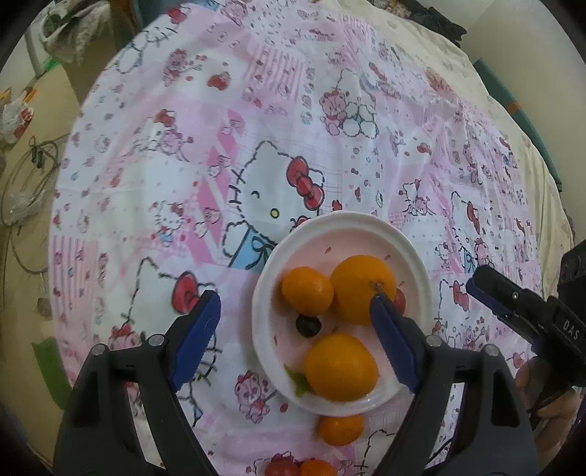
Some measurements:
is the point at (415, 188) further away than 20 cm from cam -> yes
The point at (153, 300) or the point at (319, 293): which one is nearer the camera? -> point at (153, 300)
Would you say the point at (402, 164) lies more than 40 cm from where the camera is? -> no
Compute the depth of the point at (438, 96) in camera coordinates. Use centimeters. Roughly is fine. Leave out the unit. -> 35
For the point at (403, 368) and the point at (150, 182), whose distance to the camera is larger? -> point at (150, 182)
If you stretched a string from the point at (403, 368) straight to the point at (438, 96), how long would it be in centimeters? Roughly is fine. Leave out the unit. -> 53
